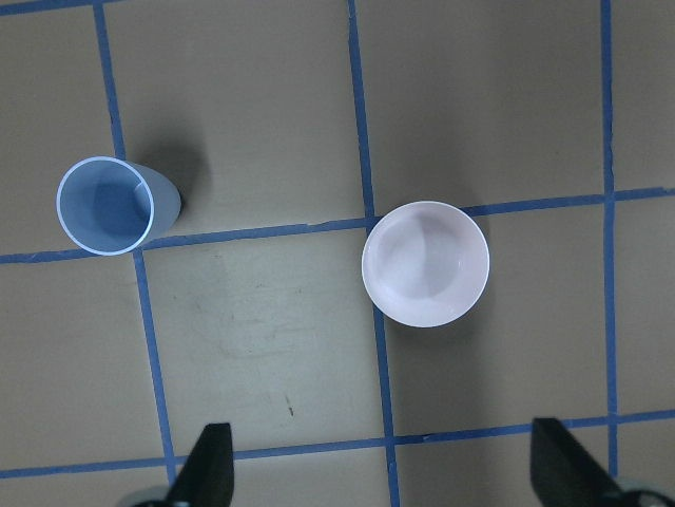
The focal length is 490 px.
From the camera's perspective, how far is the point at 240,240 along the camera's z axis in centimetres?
50.1

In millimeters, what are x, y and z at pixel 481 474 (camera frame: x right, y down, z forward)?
(155, 241, 537)

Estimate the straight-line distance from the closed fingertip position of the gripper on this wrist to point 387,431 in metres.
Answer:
0.396

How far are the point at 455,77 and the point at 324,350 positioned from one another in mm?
304

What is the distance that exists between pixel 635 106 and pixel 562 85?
75 mm

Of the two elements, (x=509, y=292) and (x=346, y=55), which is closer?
(x=346, y=55)

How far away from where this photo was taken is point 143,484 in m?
0.541

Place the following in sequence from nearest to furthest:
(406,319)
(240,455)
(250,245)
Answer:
(406,319) < (250,245) < (240,455)

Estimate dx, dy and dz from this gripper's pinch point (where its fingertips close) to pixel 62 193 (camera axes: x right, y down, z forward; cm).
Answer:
(-23.5, -10.7, 23.2)

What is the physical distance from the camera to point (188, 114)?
0.483 meters

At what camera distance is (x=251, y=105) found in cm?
48.0

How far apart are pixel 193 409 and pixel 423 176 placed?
1.135ft

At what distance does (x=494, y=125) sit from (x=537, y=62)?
70mm

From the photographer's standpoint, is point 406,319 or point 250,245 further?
point 250,245

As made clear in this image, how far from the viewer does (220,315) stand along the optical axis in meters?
0.513

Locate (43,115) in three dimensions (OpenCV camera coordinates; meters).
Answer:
(-0.294, -0.139, 0.484)

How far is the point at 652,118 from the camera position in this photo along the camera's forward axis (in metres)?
0.478

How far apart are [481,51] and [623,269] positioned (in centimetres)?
26.4

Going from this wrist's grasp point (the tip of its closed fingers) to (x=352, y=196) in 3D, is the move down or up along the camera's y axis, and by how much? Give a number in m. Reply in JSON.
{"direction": "up", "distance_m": 0.116}

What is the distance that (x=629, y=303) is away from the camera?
1.664ft

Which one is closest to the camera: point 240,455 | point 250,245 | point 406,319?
point 406,319

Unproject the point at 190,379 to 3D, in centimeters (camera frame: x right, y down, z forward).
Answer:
(-16.0, 13.3, 52.3)

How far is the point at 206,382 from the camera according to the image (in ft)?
1.719

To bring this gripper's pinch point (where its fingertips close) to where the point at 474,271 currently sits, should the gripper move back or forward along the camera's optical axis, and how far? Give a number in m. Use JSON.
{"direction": "forward", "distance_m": 0.314}

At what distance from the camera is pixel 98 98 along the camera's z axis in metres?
0.481

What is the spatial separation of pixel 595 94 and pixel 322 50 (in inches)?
10.59
